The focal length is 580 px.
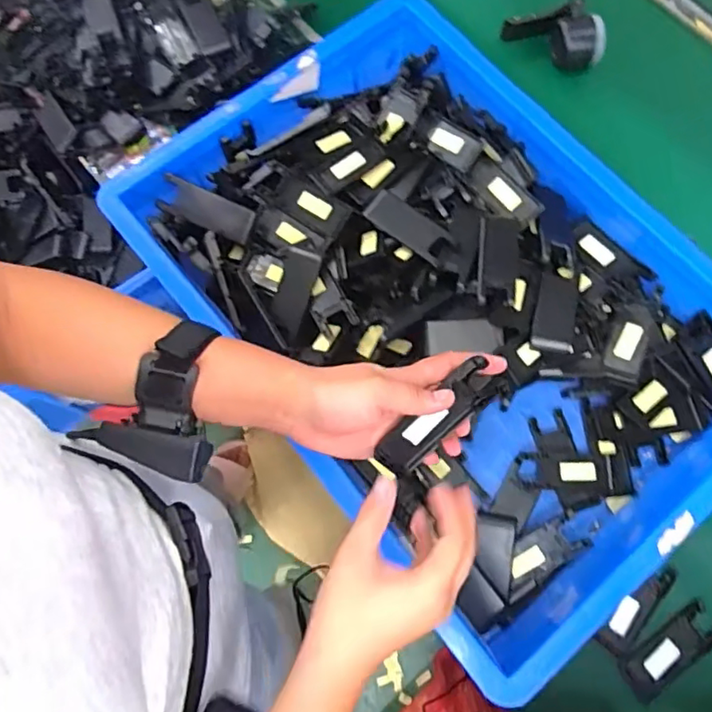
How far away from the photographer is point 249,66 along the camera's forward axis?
0.751 metres

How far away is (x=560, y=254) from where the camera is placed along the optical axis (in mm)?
596

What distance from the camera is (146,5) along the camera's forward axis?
0.783 meters

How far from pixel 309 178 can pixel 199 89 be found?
22.9 centimetres

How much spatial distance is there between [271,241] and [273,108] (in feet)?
0.498

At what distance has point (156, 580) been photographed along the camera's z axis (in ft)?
1.211

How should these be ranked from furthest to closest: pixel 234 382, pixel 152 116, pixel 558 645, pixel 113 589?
pixel 152 116, pixel 558 645, pixel 234 382, pixel 113 589

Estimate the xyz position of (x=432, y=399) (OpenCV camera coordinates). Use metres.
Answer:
(0.052, 0.029, 0.392)

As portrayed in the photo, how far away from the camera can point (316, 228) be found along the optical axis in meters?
0.626

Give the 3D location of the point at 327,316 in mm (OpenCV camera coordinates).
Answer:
(-28, -41, 606)

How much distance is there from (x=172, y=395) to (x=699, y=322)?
19.53 inches

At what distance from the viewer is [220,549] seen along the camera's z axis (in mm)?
458

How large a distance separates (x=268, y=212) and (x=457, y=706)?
905mm

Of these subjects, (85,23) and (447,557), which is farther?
(85,23)

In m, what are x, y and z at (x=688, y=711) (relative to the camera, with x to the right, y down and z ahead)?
(0.324, 0.346, 0.553)

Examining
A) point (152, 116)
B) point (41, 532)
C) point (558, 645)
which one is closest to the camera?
point (41, 532)

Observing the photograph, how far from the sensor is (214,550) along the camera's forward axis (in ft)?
1.482

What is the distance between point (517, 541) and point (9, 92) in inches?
34.75

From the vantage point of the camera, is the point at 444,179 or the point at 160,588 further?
the point at 444,179

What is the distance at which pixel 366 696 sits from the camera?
128.0 cm

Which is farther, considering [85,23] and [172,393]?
[85,23]

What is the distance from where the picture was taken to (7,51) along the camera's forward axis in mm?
850

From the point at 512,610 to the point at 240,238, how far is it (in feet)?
1.524
